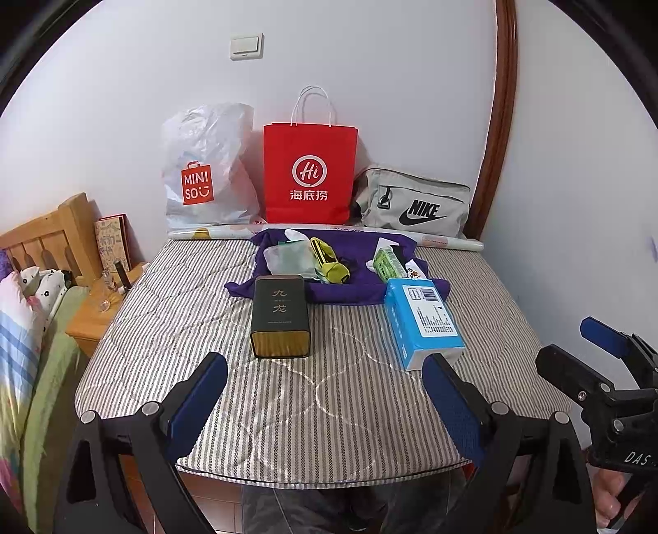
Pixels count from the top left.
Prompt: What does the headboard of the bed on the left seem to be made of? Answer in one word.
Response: Wood

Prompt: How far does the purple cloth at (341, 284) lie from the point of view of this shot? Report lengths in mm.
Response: 476mm

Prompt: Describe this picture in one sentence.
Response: Dark robotic grippers reach toward a striped, padded surface holding several bags, a purple cloth and some boxes, with part of a bed on the left.

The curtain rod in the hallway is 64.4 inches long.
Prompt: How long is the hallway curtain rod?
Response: 64.4 inches

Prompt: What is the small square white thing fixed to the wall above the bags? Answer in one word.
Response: Switch

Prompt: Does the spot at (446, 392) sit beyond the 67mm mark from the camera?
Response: yes

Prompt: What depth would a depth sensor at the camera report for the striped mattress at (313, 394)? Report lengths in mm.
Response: 317mm

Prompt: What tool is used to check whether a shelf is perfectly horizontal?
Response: A spirit level

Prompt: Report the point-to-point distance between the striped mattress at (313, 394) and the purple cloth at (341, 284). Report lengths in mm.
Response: 223mm

